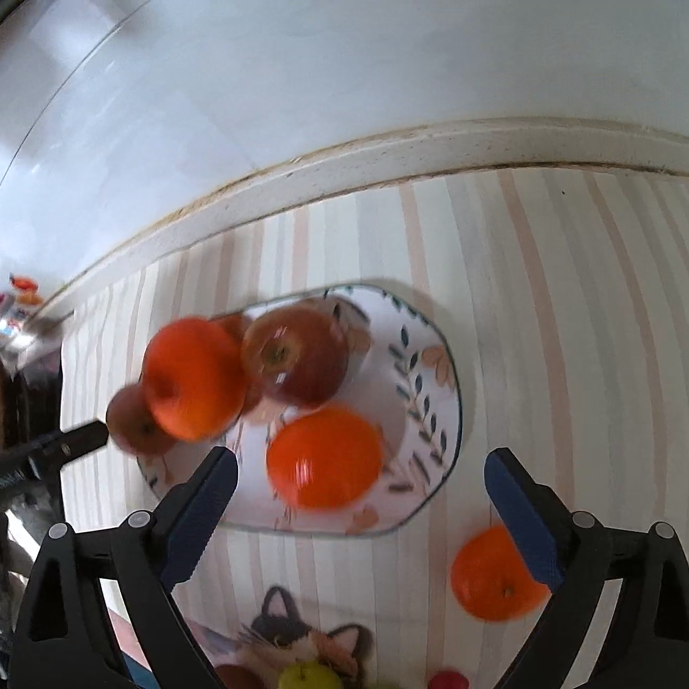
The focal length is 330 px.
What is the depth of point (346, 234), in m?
0.25
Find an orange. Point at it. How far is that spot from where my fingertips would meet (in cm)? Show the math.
Where the fingertips would meet: at (361, 450), depth ~ 12.9 cm
Orange: at (325, 458), depth ~ 16.2 cm
Forward = object depth - fingertip depth = 16.2 - 12.9 = 3.3 cm
Right of the fingertips ~ -1.8 cm
Down from the fingertips ~ 1.3 cm
Distance = sqrt(forward**2 + right**2 + down**2) = sqrt(3.3**2 + (-1.8)**2 + 1.3**2) = 4.0 cm
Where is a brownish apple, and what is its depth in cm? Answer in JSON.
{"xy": [133, 429], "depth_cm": 19.9}
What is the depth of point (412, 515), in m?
0.17
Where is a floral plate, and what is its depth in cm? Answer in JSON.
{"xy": [402, 383], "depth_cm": 20.4}
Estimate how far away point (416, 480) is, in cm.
17.9
